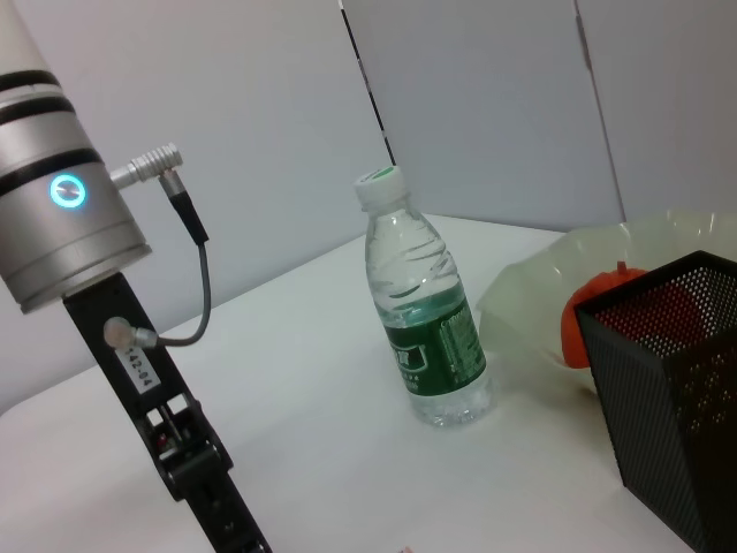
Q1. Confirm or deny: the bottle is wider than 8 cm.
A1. No

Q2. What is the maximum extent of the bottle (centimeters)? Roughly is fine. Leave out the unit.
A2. 18

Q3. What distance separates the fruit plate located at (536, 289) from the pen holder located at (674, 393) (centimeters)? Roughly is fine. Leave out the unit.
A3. 27

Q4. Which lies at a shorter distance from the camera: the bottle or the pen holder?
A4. pen holder

